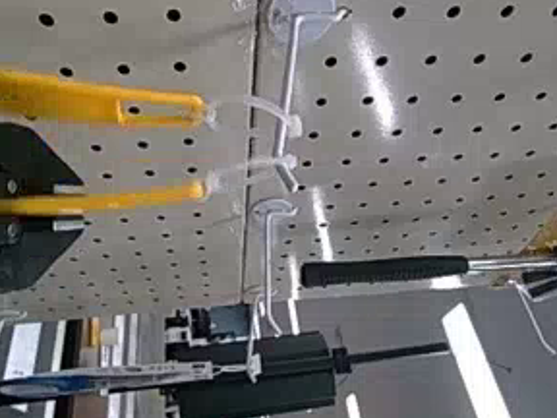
Of the spot at (275, 268) and the metal hook at (287, 88), the lower depth value goes to the metal hook at (287, 88).
The z-distance from the camera to the spot at (300, 113) is 26.3 centimetres.
The distance between the lens and the spot at (465, 268) is 36.7 centimetres.
From where the picture was taken, the spot at (248, 155) is about 28.7 centimetres away.
In this photo, of the spot at (283, 59) and the spot at (552, 157), the one closer to the camera is the spot at (283, 59).
Along the camera's viewing axis, the spot at (414, 329) is 367.9 centimetres out.
